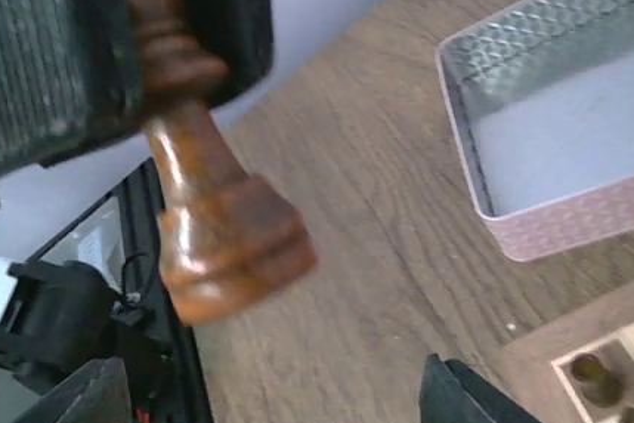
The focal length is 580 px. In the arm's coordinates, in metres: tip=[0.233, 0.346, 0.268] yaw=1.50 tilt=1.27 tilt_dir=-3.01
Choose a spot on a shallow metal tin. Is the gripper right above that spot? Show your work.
Shallow metal tin: at (608, 96)
Spot straight below the gripper: (274, 393)
Error right in the image ~ 0.106 m
Error up in the image ~ 0.268 m
Image right, in the arm's axes = (cos(yaw), sin(yaw)) = (cos(1.50), sin(1.50)) = (0.071, 0.997)
Image up, in the arm's axes = (-sin(yaw), cos(yaw)) = (-0.997, 0.071)
Move = error right * image right + error up * image up = 0.106 * (0.071, 0.997) + 0.268 * (-0.997, 0.071) = (-0.260, 0.125) m
New position = tip + move = (0.233, 0.346) + (-0.260, 0.125) = (-0.027, 0.471) m
Distance to move = sqrt((-0.260)**2 + 0.125**2) = 0.288 m
Lined up (within 0.02 m)? 0.288 >= 0.02, so no
